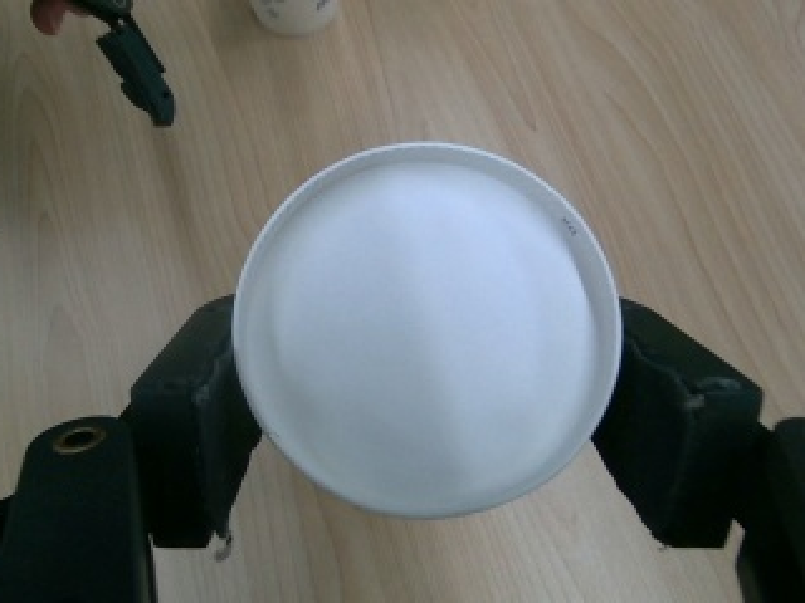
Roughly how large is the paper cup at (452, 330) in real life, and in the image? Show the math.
True size ≈ 5.5 cm
Endpoints: (235, 330), (620, 330)
Apparent size = 620 − 235 = 385 px
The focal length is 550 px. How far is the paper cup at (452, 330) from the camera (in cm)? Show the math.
Distance from the camera = focal length × true size ÷ apparent size = 550 × 5.5 ÷ 385 = 7.9 cm
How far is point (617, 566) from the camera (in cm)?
24.7
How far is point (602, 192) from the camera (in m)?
0.30
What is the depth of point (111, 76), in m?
0.34
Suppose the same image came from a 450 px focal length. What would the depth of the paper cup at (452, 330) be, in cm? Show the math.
Distance from the camera = focal length × true size ÷ apparent size = 450 × 5.5 ÷ 385 = 6.4 cm
